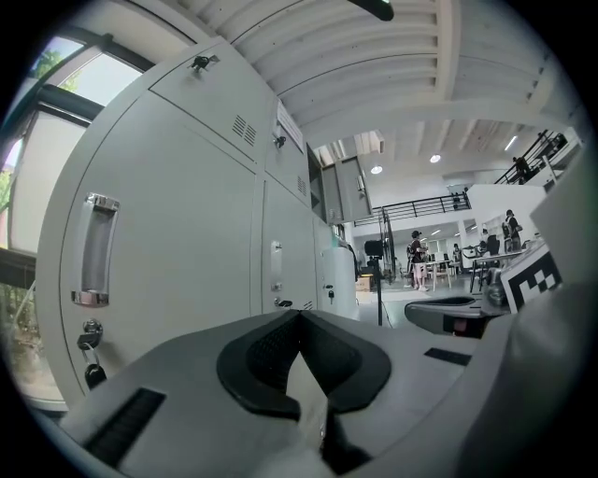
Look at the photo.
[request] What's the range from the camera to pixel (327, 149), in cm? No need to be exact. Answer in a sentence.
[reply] Relative to the camera, pixel (327, 149) sits at a depth of 436 centimetres.
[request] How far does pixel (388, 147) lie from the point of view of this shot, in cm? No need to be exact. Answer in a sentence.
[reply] In this image, the depth of pixel (388, 147) is roughly 405 centimetres.
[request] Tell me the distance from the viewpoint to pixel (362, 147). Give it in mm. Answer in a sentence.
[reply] Measured from the camera, pixel (362, 147) is 4389 millimetres away.
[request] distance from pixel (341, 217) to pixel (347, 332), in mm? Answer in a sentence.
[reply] Pixel (347, 332) lies at a distance from pixel (341, 217) of about 745 millimetres.
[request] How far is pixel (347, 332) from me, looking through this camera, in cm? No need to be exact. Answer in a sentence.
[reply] In camera coordinates, pixel (347, 332) has a depth of 7 centimetres.
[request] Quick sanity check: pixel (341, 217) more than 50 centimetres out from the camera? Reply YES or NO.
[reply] YES
